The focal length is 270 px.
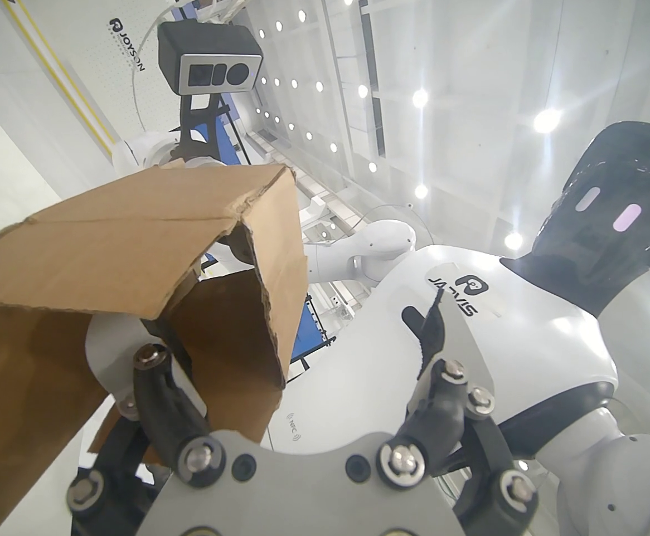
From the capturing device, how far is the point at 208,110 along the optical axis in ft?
0.740

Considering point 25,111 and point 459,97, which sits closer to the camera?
point 25,111

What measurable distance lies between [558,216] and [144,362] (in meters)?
0.510

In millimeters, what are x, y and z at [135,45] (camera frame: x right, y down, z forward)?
(-1504, -1782, 1945)

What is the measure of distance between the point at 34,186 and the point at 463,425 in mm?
659

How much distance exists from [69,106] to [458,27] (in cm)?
465.3

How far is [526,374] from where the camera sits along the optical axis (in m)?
0.268

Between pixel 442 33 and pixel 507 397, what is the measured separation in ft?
16.925

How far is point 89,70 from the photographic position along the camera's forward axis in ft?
6.296

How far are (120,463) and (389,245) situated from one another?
479 mm

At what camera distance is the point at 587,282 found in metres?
0.362

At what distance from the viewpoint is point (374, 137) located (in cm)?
566.3

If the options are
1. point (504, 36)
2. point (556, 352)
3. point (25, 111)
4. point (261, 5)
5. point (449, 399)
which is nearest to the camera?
point (449, 399)

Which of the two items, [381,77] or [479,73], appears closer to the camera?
[479,73]

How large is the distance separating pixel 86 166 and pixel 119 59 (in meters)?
0.966

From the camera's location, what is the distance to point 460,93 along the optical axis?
4.065m

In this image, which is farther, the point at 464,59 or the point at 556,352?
the point at 464,59

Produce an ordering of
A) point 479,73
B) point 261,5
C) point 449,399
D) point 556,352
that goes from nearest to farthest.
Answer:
point 449,399, point 556,352, point 479,73, point 261,5

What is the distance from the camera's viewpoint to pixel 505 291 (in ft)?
1.052

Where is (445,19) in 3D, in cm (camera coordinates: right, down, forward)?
(167.0, -343.6, 369.3)

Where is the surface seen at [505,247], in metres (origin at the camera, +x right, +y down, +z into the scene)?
(2.944, -0.341, 4.498)

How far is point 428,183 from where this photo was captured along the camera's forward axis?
16.875 feet

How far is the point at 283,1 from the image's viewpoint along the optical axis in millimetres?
5398
